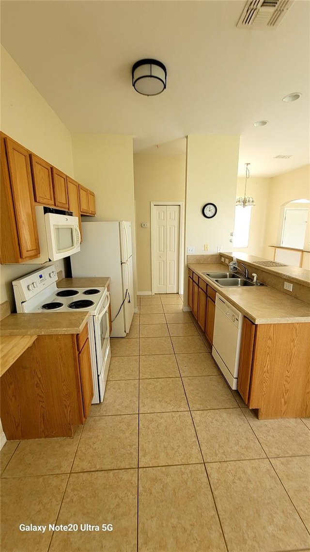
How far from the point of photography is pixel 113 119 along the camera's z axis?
9.62 ft

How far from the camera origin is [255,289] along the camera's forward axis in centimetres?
243

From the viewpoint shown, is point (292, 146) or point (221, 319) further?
point (292, 146)

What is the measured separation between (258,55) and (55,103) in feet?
6.99

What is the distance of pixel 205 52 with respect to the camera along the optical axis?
5.98ft

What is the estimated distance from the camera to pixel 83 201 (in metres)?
2.97

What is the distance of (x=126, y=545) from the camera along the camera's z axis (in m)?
1.13

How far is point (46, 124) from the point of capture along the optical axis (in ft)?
8.20

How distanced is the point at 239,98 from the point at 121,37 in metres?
1.47

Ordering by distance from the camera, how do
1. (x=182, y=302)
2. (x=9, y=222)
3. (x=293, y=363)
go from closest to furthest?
1. (x=9, y=222)
2. (x=293, y=363)
3. (x=182, y=302)

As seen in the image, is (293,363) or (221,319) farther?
(221,319)

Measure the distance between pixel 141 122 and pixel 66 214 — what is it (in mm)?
1844

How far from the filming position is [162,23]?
1.56 meters

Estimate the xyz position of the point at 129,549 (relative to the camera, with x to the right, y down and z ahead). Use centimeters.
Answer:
(-13, 138, 112)

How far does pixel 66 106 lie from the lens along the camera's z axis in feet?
8.52

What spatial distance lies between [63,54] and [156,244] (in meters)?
3.44

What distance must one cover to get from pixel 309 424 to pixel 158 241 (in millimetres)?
3918

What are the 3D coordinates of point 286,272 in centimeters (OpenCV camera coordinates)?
(140, -4, 235)

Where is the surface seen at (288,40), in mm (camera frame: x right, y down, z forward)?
(1033, -1817, 1707)

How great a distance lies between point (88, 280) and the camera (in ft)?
9.41

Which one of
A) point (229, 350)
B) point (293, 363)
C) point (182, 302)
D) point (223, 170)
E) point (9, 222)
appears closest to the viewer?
point (9, 222)

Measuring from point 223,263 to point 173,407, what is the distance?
2539 millimetres

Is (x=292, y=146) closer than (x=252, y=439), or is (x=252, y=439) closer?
(x=252, y=439)
